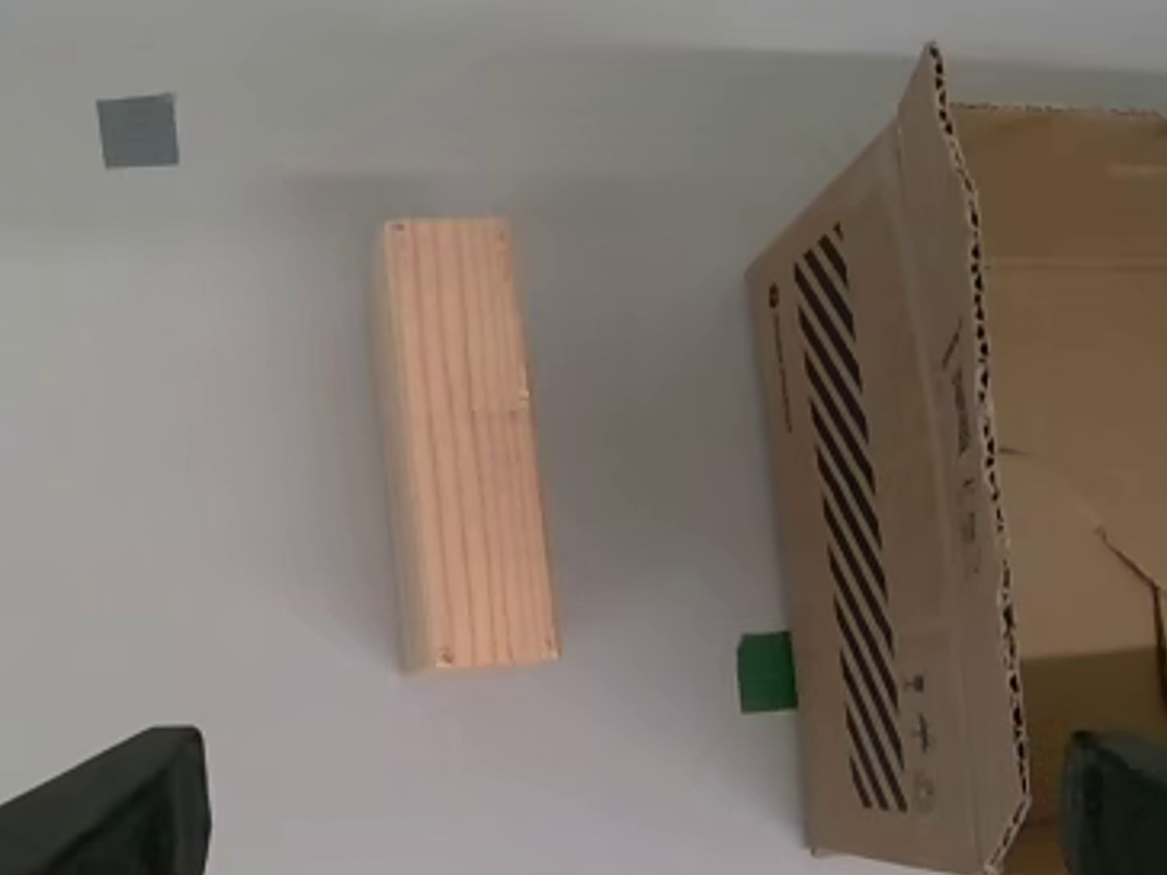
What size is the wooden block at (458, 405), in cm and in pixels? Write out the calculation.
Real span ~ 12.4 cm
Edges: (442, 221), (482, 665)
Span in pixels = sqrt((482 - 442)**2 + (665 - 221)**2) = 446 px
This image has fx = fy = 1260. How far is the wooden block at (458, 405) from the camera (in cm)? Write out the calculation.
Depth = focal length * real span / span in pixels = 1260 * 12.4 / 446 = 35.0 cm
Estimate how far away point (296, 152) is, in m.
0.41
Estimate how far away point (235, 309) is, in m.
0.40
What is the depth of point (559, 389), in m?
0.41
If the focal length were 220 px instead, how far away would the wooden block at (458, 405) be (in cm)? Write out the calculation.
Depth = focal length * real span / span in pixels = 220 * 12.4 / 446 = 6.1 cm
